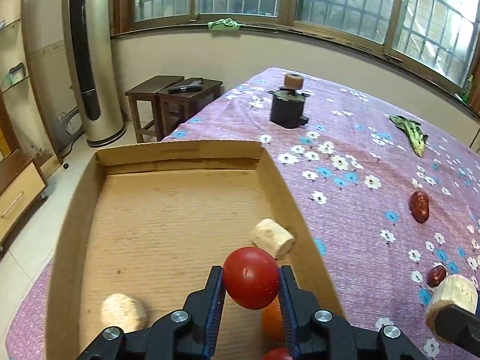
distance camera to the red tomato near column 250, row 270 (centimeters): 10.5
width of the red tomato near column 250, row 270 in scene (centimeters): 2.7
the dried red date near column 418, row 201 to the cardboard tray near column 154, row 215 straight line (centimeters): 33.3
